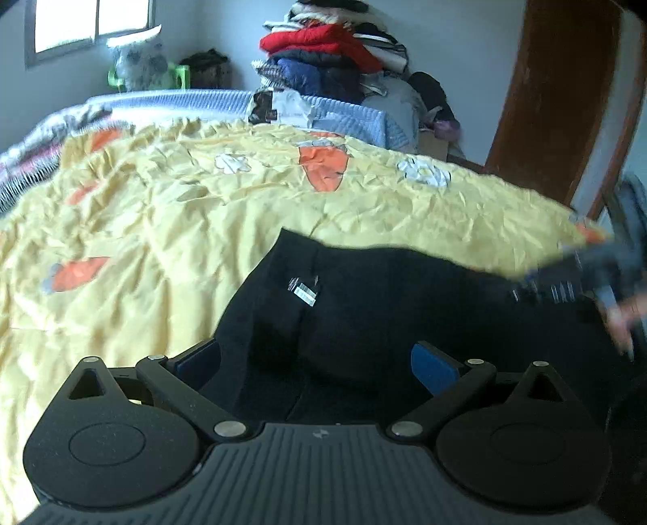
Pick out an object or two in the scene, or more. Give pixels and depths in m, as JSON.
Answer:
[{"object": "yellow bedspread", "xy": [161, 210], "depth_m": 0.341}]

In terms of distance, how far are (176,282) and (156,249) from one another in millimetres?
61

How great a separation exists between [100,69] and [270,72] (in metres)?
1.271

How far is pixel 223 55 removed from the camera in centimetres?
215.9

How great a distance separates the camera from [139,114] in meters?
0.814

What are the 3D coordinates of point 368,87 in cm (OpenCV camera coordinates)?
(29.0, -115.7, 163.8)

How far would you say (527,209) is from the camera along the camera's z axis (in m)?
0.477

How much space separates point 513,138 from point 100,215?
2.637m

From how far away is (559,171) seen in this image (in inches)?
74.73

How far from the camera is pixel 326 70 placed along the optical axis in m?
1.430

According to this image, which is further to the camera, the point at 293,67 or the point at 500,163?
the point at 500,163

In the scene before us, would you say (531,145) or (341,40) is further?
(531,145)

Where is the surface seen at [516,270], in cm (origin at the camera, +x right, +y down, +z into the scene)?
(25.0, -0.3, 33.5)

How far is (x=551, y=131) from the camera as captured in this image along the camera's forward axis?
1753 mm

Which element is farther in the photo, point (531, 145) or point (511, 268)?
point (531, 145)

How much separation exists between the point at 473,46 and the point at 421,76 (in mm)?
524

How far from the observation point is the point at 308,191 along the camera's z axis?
0.414m

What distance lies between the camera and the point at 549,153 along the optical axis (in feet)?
6.113
